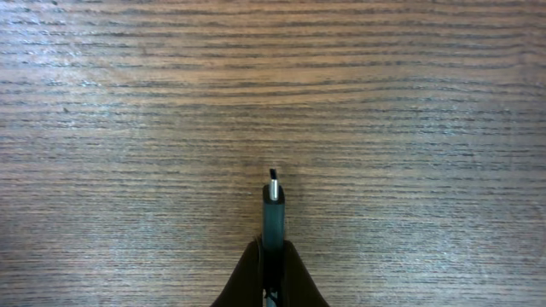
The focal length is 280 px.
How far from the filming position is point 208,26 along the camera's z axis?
3.06 inches

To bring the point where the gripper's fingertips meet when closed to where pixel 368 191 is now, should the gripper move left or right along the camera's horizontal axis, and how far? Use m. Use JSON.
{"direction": "right", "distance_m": 0.033}

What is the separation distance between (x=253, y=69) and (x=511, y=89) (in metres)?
0.081

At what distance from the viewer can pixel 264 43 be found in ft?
0.261

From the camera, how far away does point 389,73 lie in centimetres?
8.3

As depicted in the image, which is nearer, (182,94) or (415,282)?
(182,94)

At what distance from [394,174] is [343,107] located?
1.13 inches

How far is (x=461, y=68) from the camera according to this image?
84 millimetres

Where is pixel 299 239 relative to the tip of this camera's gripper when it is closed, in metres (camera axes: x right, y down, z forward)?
(0.010, -0.005, 0.001)

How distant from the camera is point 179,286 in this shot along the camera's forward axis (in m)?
0.098

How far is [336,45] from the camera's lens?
0.264ft

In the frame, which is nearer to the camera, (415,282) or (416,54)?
(416,54)

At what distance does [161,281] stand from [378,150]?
3.43 inches

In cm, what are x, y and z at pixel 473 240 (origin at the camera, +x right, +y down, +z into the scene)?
(7.3, 3.2, 9.9)

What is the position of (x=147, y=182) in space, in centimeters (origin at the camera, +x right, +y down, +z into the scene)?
(-3.9, 0.9, 8.8)

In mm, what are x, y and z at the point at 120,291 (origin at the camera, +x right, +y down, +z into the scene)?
(-53, 49, 98)

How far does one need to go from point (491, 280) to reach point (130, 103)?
0.142 metres

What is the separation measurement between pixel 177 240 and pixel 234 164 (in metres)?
0.034

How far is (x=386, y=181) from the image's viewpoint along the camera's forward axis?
0.301 feet

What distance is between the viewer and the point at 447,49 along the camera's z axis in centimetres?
8.2

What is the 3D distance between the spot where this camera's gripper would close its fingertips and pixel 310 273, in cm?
1.7

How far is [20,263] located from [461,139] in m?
0.153

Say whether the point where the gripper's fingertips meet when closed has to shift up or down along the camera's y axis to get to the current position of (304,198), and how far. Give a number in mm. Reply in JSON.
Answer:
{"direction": "up", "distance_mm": 20}

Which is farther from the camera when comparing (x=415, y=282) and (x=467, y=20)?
(x=415, y=282)

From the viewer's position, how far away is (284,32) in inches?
3.10
